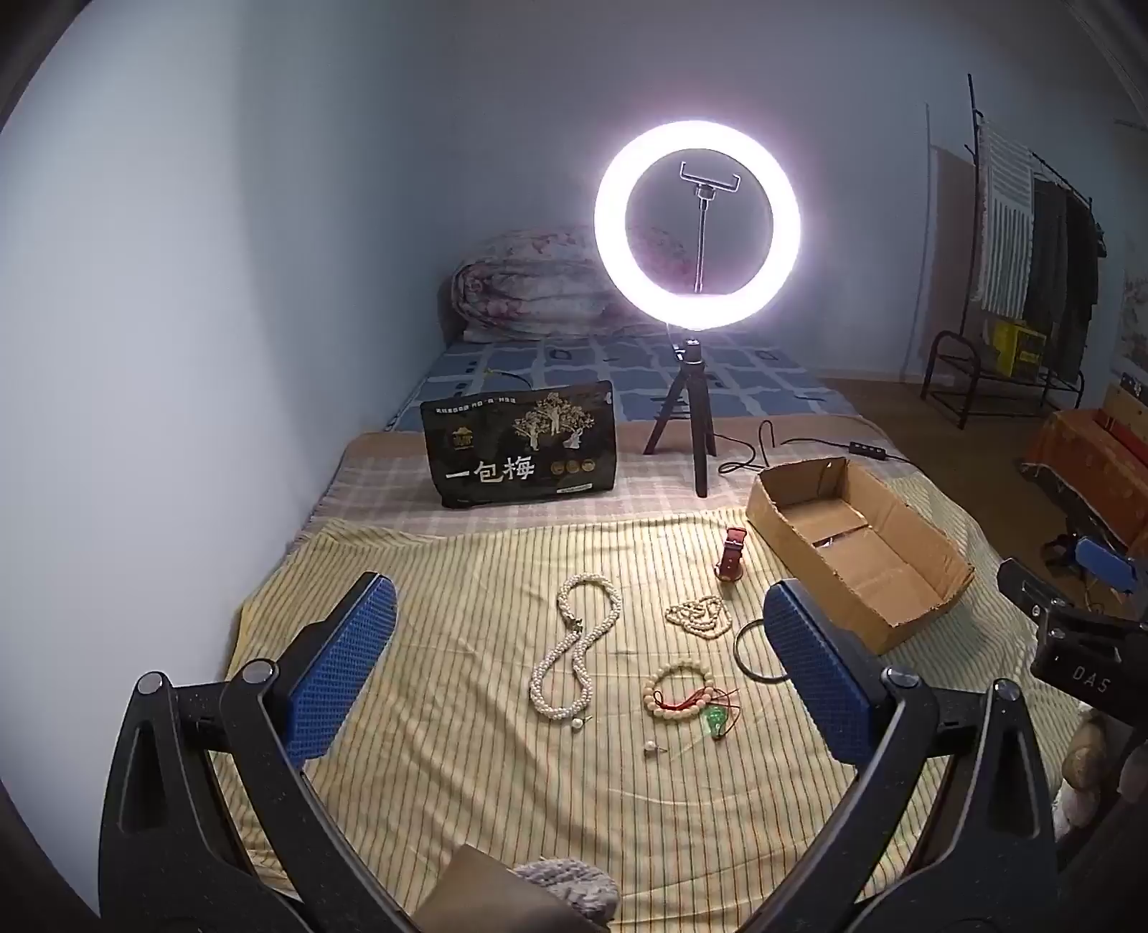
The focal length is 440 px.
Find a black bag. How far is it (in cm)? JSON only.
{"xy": [528, 445], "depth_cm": 54.3}
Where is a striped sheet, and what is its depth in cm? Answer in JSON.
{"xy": [444, 756], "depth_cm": 27.2}
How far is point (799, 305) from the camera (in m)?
1.733
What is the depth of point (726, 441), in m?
0.698
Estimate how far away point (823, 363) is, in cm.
186.9
